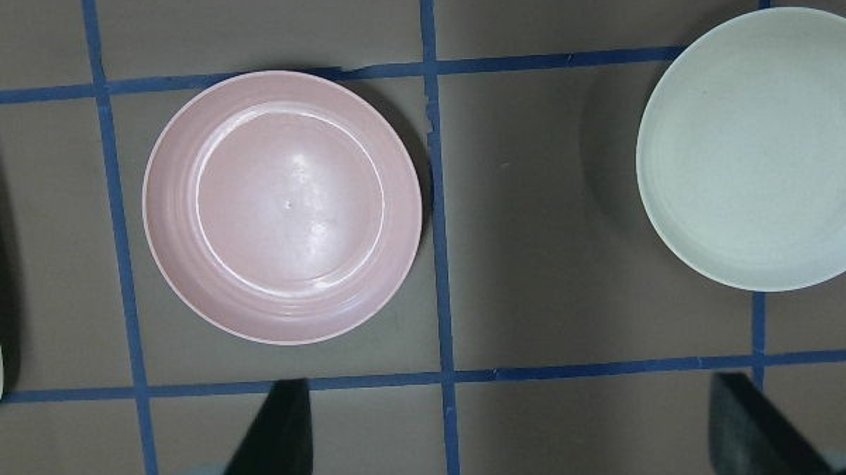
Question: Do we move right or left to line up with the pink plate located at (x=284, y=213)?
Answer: Left.

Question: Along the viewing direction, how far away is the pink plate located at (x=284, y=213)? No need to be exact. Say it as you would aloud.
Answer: Forty-nine centimetres.

